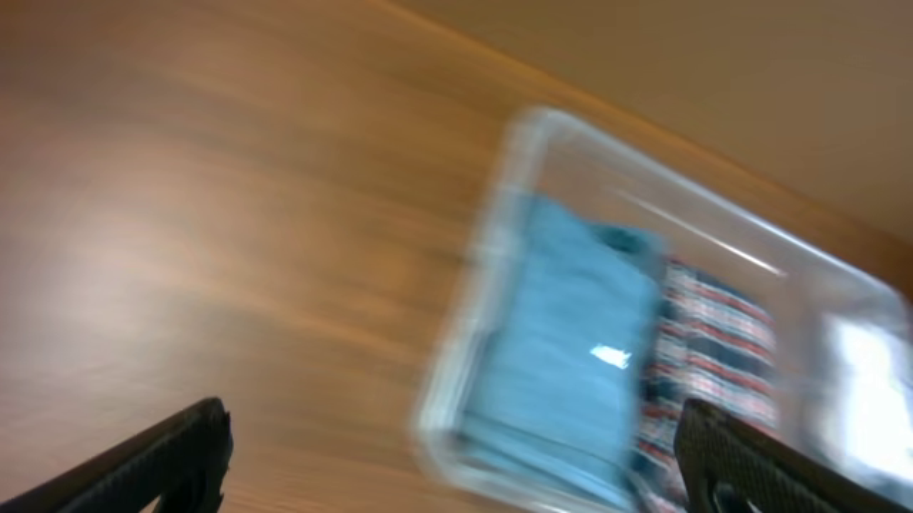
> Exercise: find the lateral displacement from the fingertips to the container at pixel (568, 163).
9.3 cm to the right
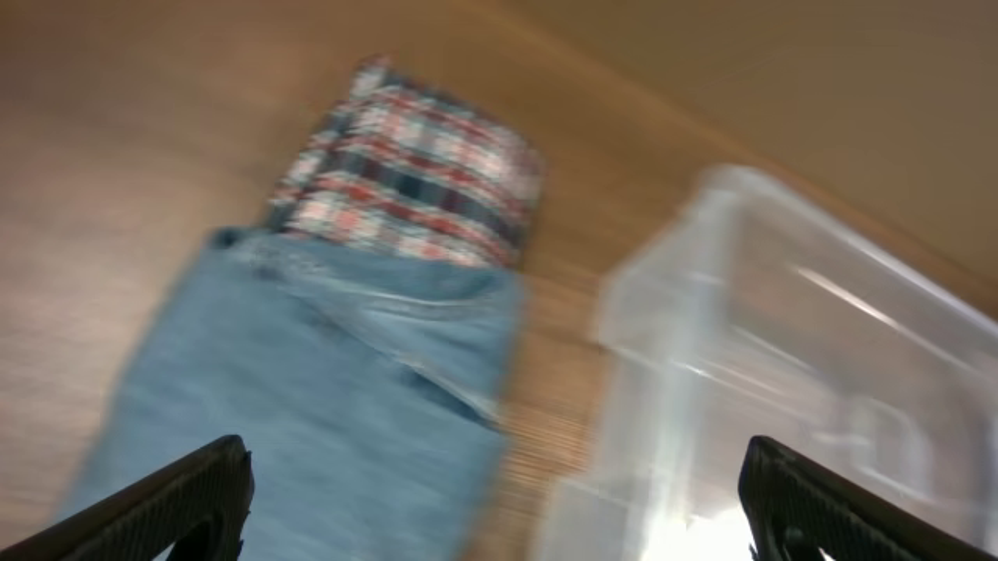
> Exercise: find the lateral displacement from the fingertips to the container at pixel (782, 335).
24.1 cm to the right
